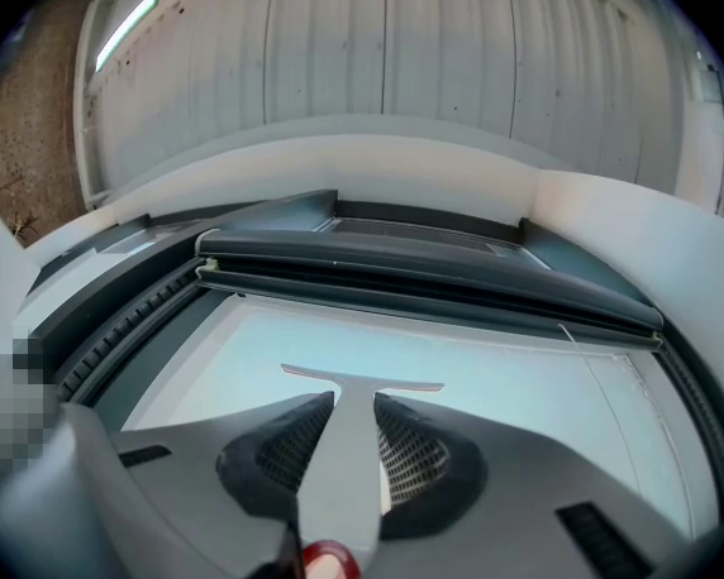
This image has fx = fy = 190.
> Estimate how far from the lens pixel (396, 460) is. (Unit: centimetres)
7.7 centimetres
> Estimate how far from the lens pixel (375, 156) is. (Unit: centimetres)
72.5 centimetres
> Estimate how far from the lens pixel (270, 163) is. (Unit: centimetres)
78.8 centimetres
